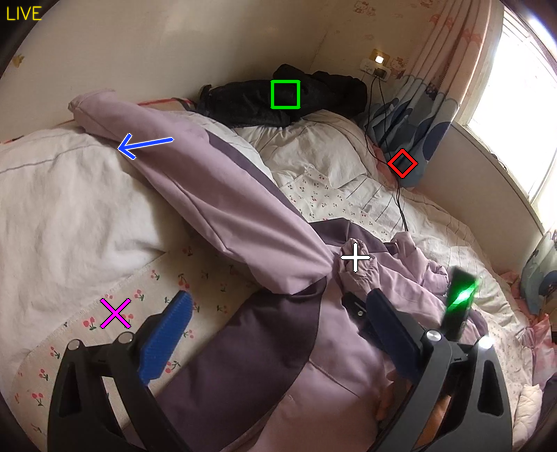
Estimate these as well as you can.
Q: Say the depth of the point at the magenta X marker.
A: 163 mm
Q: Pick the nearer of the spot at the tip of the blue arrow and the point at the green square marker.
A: the spot at the tip of the blue arrow
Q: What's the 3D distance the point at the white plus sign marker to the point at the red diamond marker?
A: 701 mm
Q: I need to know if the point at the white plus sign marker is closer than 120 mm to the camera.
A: no
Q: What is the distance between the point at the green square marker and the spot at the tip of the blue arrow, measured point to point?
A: 489 mm
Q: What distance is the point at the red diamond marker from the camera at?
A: 763 mm
